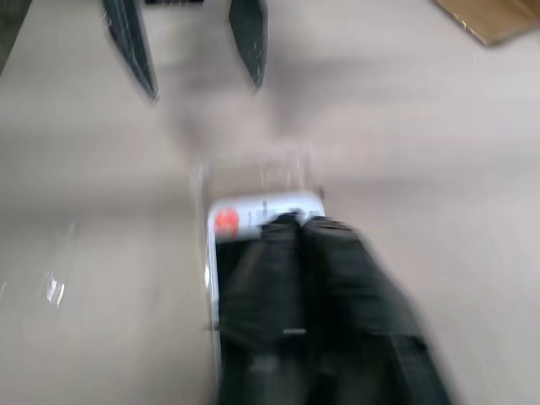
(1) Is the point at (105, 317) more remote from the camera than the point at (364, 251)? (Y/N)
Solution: Y
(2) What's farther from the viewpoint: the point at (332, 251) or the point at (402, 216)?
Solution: The point at (402, 216)
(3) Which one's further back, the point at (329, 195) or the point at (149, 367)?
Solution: The point at (329, 195)
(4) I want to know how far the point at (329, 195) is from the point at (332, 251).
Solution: 112mm
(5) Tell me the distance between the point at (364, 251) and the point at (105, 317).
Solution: 128mm
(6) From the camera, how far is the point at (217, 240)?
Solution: 157mm
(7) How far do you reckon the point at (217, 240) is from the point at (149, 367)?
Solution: 61mm
